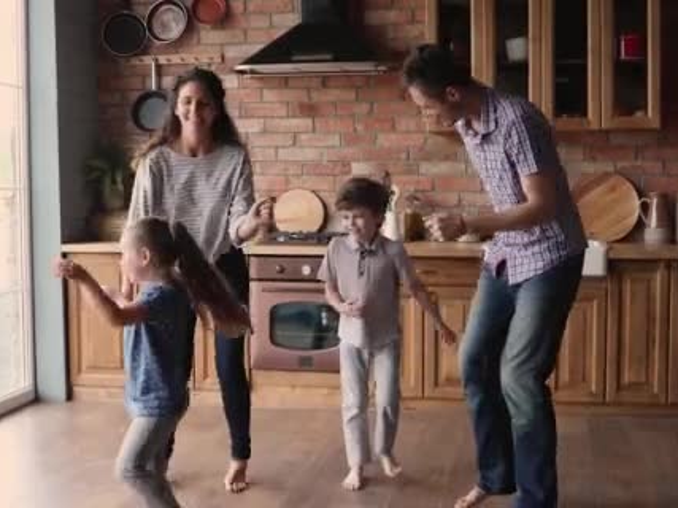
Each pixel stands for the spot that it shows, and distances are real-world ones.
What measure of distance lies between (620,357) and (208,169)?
2.15 meters

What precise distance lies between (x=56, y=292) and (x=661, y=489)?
2848 millimetres

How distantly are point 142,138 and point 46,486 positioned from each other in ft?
7.43

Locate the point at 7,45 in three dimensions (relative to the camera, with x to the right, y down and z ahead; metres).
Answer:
(-1.49, -0.94, 4.93)

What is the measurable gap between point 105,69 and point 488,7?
197 centimetres

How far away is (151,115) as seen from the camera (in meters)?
5.48

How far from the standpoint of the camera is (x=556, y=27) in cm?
487

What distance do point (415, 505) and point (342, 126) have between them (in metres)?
2.34

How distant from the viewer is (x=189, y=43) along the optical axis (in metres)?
5.42

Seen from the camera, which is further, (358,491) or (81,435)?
(81,435)

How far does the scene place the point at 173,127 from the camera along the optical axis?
3462 millimetres

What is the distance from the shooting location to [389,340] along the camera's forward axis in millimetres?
3561

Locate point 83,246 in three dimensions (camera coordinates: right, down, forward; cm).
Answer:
(-116, -3, 498)

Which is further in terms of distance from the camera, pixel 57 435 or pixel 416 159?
pixel 416 159

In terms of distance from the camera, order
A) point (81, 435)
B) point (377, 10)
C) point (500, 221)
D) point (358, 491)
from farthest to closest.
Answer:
point (377, 10) → point (81, 435) → point (358, 491) → point (500, 221)

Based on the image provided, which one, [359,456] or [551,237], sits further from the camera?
[359,456]

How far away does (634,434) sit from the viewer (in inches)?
173

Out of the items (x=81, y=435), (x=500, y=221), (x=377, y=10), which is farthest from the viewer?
(x=377, y=10)

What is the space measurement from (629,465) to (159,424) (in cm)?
192

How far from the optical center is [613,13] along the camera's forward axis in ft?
15.5

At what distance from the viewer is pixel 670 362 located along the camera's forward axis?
4620mm

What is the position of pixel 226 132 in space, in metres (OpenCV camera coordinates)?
(-0.36, -0.39, 3.48)

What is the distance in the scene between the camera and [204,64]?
17.8 ft
